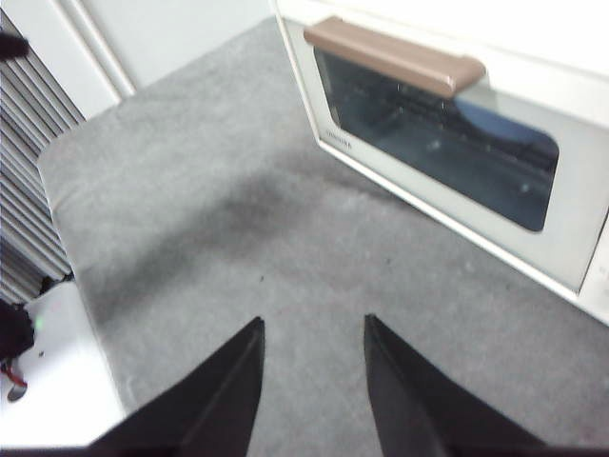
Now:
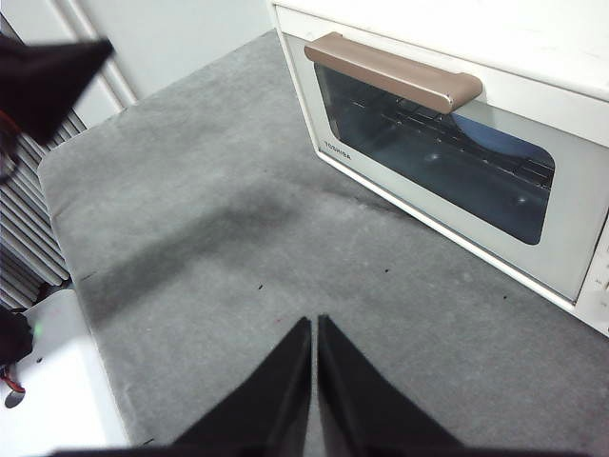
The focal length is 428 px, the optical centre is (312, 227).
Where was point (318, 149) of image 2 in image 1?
[318, 138]
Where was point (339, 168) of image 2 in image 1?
[340, 156]
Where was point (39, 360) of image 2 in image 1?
[41, 354]
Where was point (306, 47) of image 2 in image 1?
[306, 31]
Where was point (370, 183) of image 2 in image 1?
[371, 172]
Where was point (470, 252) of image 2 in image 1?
[473, 242]
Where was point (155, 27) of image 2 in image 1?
[154, 16]
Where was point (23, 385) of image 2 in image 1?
[25, 379]
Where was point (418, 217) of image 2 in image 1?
[420, 206]
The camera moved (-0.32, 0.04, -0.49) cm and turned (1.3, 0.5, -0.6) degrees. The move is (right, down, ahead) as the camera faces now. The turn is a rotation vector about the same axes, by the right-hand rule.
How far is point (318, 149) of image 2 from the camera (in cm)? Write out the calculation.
Same point in image 1: (318, 138)
Lens distortion: small
Corrected for the turn = (318, 138) rotated by (-1.3, -0.5, 0.6) degrees = (315, 148)
Disparity in x = 315 − 318 = -3 px, too small to triangulate
Estimated depth ≈ 50.6 cm
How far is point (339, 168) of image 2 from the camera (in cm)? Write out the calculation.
Same point in image 1: (340, 156)
Lens distortion: small
Corrected for the turn = (340, 156) rotated by (-1.3, -0.5, 0.6) degrees = (337, 166)
Disparity in x = 337 − 339 = -2 px, too small to triangulate
Estimated depth ≈ 49.0 cm
